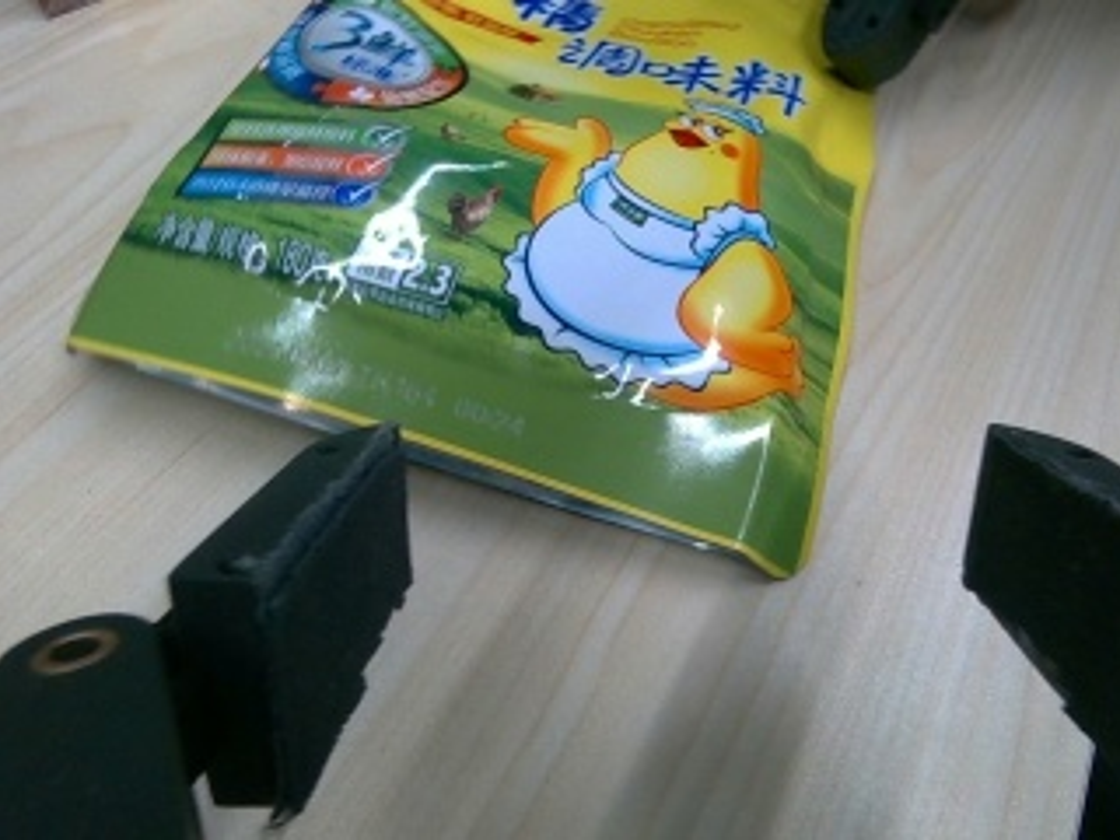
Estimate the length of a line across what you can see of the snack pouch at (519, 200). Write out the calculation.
Physical size ≈ 13.6 cm
Edges: (225, 105), (848, 307)
Apparent size = √((848 − 225)² + (307 − 105)²) = 655 px
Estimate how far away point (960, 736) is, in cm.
12.7
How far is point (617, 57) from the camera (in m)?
0.18
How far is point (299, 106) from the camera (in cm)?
15.6
